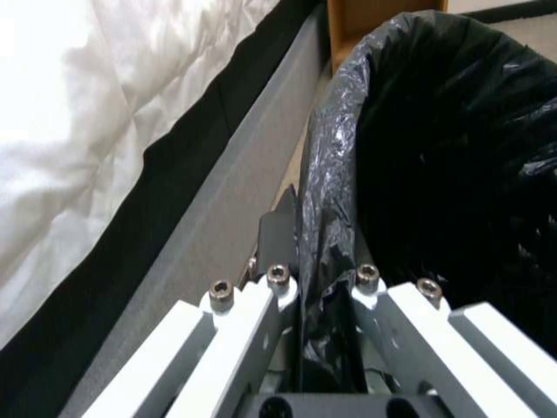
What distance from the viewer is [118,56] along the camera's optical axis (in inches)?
11.27

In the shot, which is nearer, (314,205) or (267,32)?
(314,205)

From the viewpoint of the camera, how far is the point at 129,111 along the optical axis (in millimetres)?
310

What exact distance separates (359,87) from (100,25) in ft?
0.869

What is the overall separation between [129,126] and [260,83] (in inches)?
18.48

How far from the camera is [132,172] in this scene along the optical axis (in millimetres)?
321

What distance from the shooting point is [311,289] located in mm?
91

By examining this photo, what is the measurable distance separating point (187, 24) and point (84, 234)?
241mm

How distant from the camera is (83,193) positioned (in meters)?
0.260

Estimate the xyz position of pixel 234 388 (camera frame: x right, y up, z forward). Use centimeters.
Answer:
(-1.0, -3.1, 6.4)

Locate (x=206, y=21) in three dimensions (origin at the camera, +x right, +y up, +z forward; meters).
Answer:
(-0.105, 0.206, 0.415)

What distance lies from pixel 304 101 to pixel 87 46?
78.6 centimetres

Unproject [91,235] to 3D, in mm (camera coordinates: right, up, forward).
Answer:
(-180, -20, 274)

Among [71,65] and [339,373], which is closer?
[339,373]

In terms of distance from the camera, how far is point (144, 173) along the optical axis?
0.384 metres

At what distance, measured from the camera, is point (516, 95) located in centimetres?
16.4

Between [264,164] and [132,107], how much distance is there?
0.398 m

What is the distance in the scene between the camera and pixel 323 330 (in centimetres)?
8.9

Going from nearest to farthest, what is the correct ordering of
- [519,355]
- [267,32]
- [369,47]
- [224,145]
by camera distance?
[519,355] → [369,47] → [224,145] → [267,32]

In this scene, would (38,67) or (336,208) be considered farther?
(38,67)

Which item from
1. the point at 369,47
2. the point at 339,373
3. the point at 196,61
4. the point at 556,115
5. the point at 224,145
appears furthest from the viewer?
the point at 224,145

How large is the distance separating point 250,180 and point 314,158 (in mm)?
524

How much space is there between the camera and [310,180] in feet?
0.352
